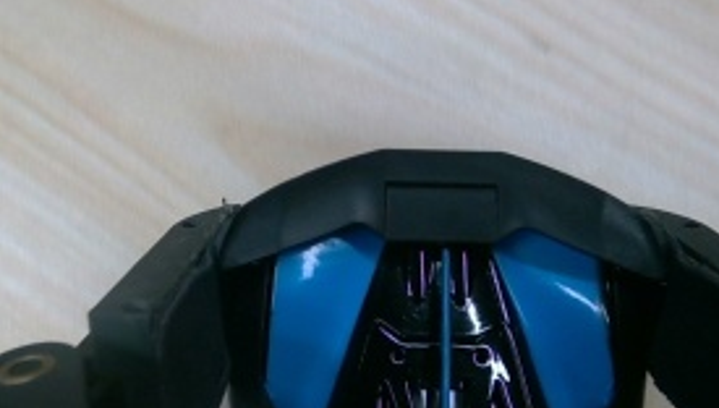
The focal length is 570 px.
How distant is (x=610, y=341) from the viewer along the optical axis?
75 millimetres

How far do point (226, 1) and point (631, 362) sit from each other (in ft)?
0.374

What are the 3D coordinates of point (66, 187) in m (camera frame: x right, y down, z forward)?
(-0.064, -0.004, 0.126)

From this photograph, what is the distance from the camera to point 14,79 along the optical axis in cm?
13.1

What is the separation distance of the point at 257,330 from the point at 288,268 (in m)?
0.010

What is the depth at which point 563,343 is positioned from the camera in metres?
0.075

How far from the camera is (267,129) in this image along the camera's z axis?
12.8 centimetres

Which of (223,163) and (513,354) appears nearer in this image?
(513,354)

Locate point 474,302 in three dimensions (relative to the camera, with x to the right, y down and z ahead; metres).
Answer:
(0.016, 0.013, 0.077)

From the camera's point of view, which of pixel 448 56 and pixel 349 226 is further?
pixel 448 56

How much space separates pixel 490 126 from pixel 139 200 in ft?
0.260

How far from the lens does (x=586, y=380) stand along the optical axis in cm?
7.4

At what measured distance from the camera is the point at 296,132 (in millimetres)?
128

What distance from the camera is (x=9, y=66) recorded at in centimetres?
13.1

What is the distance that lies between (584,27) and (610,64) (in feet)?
0.036

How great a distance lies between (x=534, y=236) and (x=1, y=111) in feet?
0.391

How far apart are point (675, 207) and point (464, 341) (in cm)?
7.7

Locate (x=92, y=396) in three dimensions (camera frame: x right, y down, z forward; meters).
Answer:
(-0.029, 0.021, 0.062)

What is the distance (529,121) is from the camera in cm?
12.9

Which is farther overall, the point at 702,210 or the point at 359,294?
the point at 702,210

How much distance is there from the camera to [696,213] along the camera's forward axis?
0.124m
